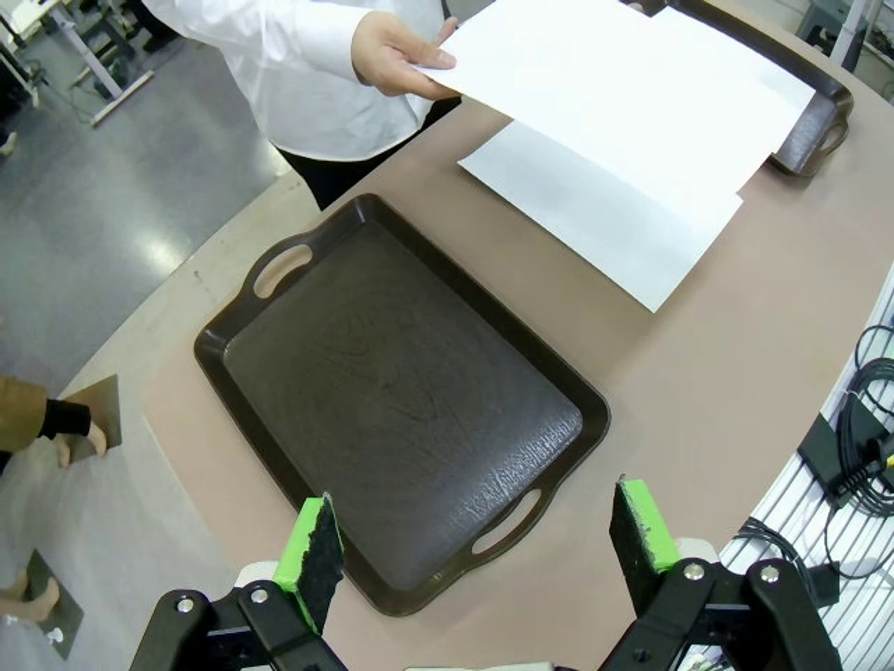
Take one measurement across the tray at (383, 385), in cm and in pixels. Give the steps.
Real size ~ 29.2 cm
Opposite edges: (289, 500), (492, 296)
Size in the image = sqrt((492 - 289)**2 + (500 - 296)**2) = 288 px
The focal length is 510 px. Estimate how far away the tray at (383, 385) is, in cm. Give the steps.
Distance = focal length * real size / size in the image = 510 * 29.2 / 288 = 51.7 cm
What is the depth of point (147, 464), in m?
1.454
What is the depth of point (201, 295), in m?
1.669
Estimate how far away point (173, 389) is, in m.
0.562
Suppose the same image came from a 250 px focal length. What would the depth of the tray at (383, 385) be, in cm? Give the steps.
Distance = focal length * real size / size in the image = 250 * 29.2 / 288 = 25.3 cm
